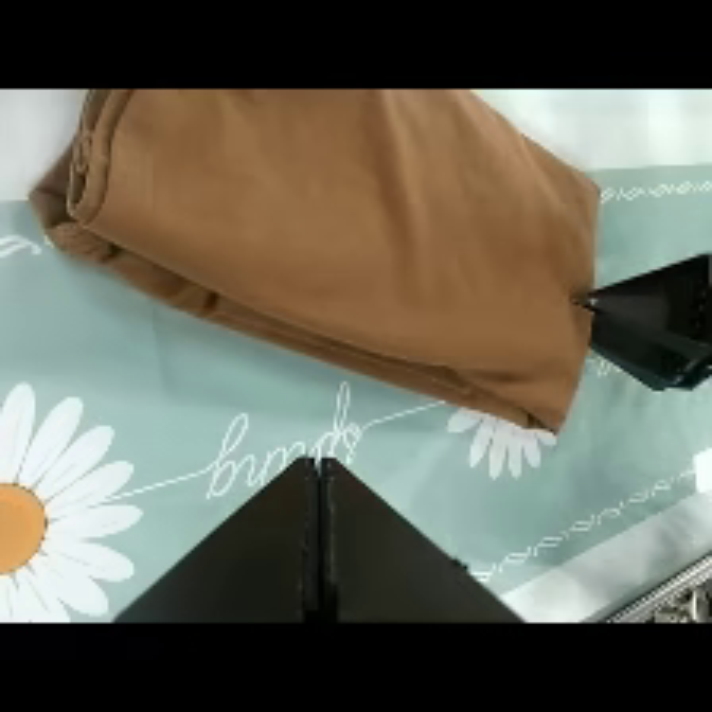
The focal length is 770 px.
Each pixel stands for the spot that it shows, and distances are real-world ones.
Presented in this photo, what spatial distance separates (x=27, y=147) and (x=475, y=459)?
299 mm

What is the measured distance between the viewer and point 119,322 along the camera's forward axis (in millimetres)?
338

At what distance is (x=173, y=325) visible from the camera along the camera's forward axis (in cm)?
35.3

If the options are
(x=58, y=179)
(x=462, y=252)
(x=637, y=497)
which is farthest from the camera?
(x=637, y=497)

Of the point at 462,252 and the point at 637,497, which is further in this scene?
the point at 637,497

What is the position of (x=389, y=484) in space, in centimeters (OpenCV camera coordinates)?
(3.2, 6.5, 42.5)

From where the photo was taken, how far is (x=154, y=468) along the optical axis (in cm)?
34.6

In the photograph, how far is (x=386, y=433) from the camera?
424 mm

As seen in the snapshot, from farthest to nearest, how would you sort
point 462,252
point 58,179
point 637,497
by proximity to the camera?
point 637,497 > point 462,252 > point 58,179

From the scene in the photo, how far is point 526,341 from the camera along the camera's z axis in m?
0.451

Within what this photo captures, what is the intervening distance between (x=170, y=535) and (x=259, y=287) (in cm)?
12.2

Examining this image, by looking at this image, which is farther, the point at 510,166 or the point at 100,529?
the point at 510,166

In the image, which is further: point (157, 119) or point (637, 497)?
point (637, 497)

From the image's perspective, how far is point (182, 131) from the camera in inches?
13.18

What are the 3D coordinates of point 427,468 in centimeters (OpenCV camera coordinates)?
(5.5, 5.8, 44.2)

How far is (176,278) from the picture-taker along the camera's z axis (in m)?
0.351

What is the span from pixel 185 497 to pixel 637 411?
36.0cm

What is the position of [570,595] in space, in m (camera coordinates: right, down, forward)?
(0.162, 0.155, 0.519)

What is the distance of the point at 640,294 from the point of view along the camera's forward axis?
0.456 meters

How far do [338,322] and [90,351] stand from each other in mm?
120

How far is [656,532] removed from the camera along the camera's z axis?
1.899 feet

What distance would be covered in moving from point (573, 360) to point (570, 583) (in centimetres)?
15.6
